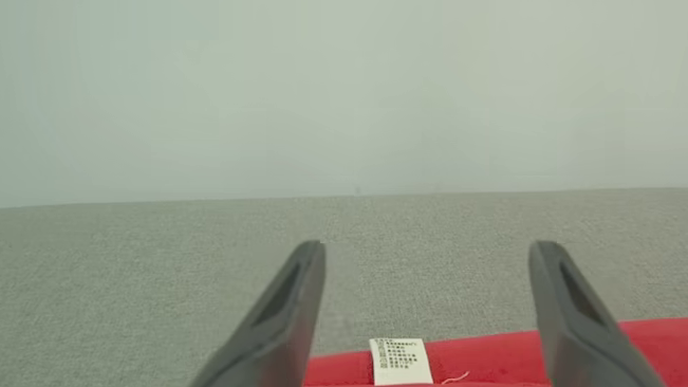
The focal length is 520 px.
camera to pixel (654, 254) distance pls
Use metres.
About 0.345 metres.

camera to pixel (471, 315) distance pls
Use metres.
About 0.285 metres.

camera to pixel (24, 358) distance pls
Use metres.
About 0.275 metres.

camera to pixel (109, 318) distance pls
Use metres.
About 0.299 metres.

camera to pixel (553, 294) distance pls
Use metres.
About 0.084 metres.

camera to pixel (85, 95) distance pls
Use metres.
About 0.568 metres.

